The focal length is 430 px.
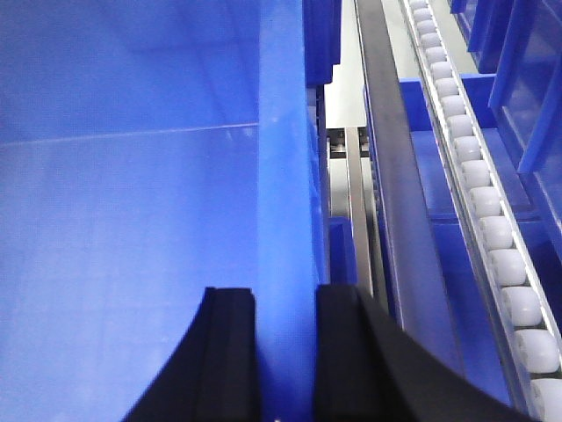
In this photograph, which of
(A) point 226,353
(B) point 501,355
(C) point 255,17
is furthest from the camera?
(B) point 501,355

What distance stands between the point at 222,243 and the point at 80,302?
104mm

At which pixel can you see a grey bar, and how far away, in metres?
(396, 175), 0.395 metres

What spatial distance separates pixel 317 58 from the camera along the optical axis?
0.392 metres

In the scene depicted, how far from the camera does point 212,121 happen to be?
319mm

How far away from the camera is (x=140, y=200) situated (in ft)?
1.028

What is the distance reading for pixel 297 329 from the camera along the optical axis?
0.335ft

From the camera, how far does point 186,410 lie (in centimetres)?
6.9

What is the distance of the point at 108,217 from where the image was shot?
31.3cm

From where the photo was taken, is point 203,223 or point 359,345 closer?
point 359,345

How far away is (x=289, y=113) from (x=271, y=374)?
0.082 metres

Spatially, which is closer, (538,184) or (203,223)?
(203,223)

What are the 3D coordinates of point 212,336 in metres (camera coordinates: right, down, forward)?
(-0.014, 0.029, 0.090)

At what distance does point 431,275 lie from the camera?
0.325 meters

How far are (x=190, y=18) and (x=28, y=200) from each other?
188 millimetres

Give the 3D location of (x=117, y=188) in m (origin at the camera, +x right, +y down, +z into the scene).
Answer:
(-0.121, -0.005, 0.322)

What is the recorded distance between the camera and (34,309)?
0.965 ft

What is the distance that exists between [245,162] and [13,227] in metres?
0.176

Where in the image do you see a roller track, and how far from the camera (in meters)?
(491, 234), 0.401 meters
